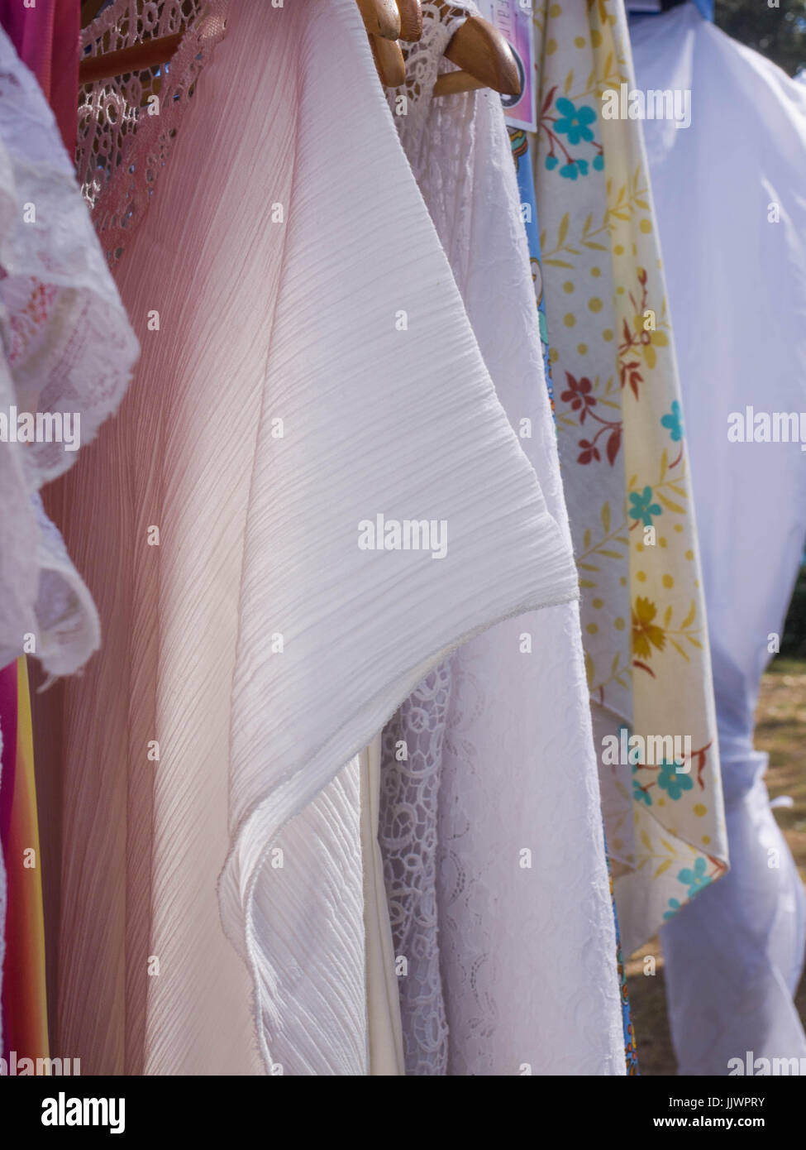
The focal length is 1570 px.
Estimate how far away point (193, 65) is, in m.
1.37
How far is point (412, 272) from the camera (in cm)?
119.6
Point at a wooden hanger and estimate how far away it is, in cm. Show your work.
Position in the image: (479, 61)
Endpoints: (445, 56), (517, 65)
Span in pixels = √((517 − 445)² + (65 − 56)²) = 73 px
Physical span ≈ 6.5 cm
Depth = focal length × physical span ÷ span in pixels = 1570 × 6.5 ÷ 73 = 139.8 cm
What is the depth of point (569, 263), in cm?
194.4
